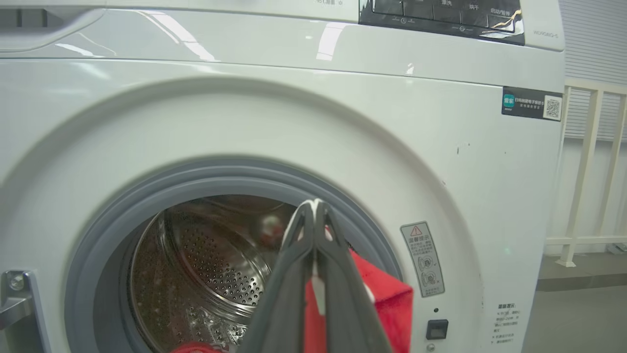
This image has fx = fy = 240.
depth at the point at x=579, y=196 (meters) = 0.99
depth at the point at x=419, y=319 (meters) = 0.20
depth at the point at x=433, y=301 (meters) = 0.20
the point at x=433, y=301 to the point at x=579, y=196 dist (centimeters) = 134
